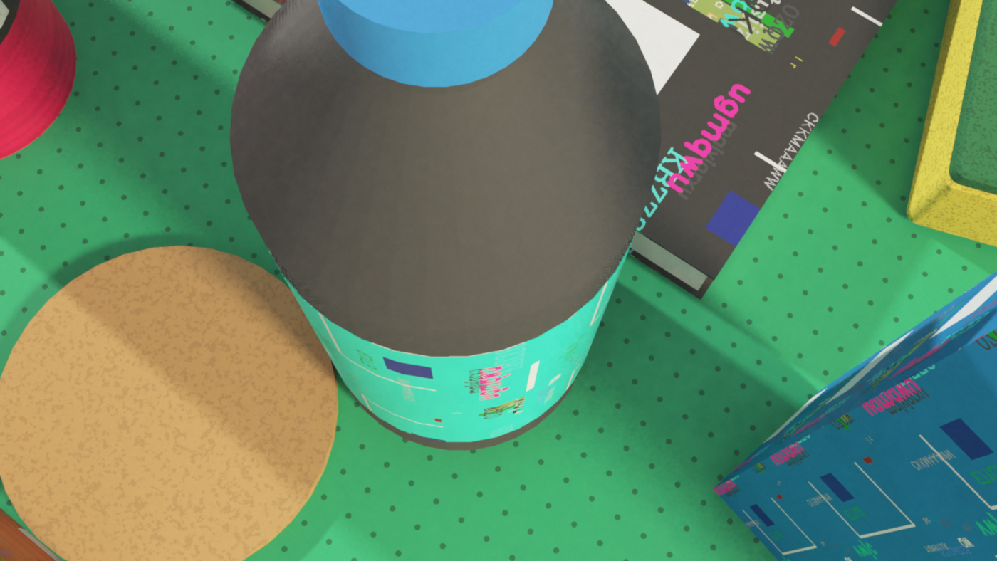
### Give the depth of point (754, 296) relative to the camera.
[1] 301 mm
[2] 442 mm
[1]

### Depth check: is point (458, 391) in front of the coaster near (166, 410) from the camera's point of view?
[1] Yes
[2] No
[1]

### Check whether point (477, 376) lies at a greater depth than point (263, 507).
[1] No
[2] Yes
[1]

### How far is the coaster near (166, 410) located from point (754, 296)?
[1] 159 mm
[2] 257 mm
[1]

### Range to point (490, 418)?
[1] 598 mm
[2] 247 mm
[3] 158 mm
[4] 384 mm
[2]

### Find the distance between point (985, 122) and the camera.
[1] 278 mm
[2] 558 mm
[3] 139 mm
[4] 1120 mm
[1]

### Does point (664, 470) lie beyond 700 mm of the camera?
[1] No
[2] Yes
[1]

